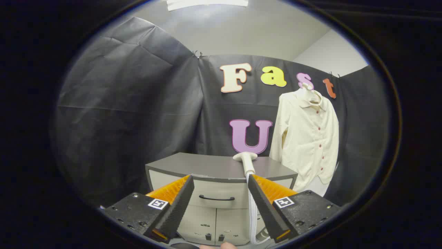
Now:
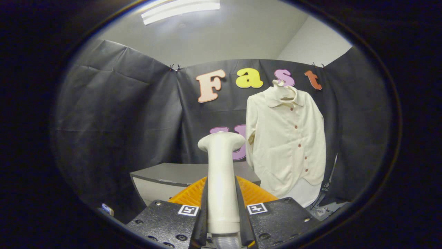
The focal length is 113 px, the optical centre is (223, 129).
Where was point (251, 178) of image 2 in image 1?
[288, 172]
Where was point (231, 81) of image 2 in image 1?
[255, 76]
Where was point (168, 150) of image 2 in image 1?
[185, 138]
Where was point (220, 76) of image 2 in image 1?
[245, 70]
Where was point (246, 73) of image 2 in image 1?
[271, 71]
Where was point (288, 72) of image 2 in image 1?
[309, 77]
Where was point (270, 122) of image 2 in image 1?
[301, 121]
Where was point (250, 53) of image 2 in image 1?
[268, 52]
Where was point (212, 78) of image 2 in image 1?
[237, 70]
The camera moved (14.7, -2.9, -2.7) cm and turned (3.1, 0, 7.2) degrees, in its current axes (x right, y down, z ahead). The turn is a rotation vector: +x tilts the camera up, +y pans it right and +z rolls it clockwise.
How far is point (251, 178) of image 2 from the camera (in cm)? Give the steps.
Same point in image 1: (288, 172)
Lens distortion: too large to triangulate
Estimated depth ≈ 32.4 cm
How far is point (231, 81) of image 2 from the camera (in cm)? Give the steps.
Same point in image 1: (255, 76)
Lens distortion: too large to triangulate
Estimated depth ≈ 88.4 cm
